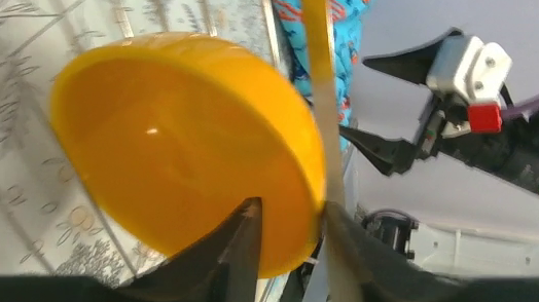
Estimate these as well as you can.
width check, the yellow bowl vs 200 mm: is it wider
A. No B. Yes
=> A. No
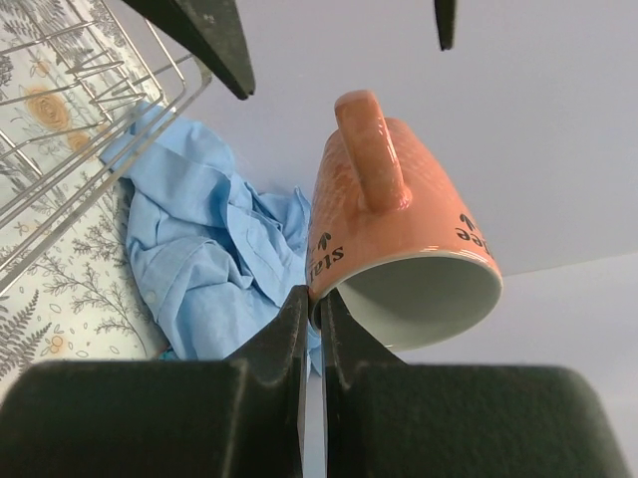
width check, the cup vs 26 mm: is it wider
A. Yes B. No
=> A. Yes
